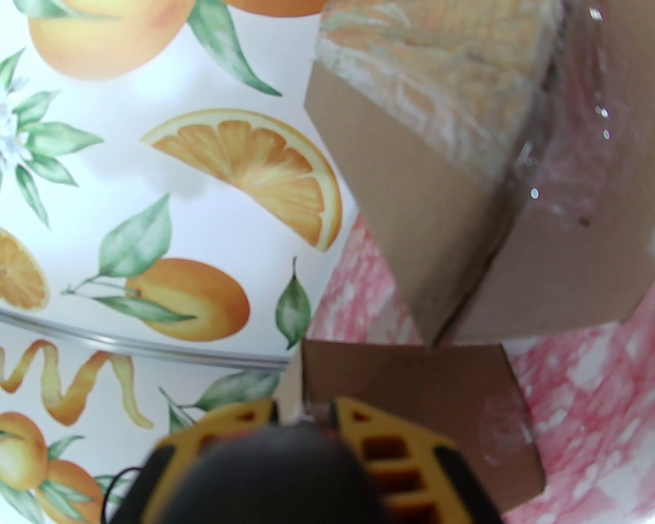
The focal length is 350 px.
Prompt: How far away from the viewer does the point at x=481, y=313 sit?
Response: 7.1 centimetres

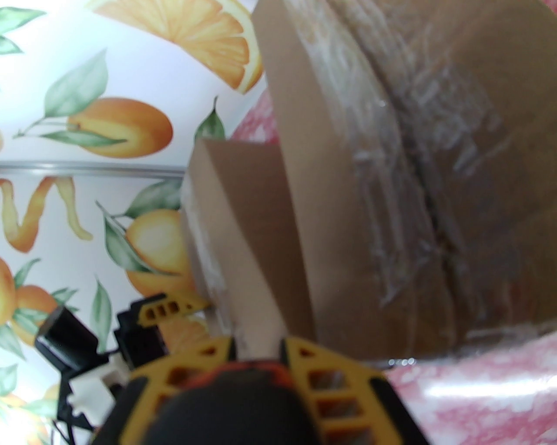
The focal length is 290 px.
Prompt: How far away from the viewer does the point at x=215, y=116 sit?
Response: 63.2 centimetres

